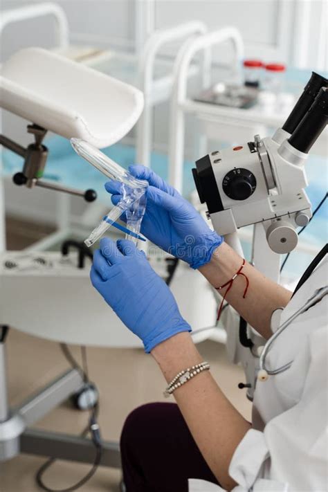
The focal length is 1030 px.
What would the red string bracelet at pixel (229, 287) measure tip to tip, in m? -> 0.099 metres
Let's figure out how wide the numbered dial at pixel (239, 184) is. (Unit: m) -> 0.044 metres
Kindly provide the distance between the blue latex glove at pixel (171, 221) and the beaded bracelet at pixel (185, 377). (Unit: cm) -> 24.8 centimetres
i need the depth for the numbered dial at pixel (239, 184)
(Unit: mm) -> 1375 millimetres
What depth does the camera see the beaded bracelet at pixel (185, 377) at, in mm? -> 1319 millimetres
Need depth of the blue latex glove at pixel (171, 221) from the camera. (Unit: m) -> 1.461 metres
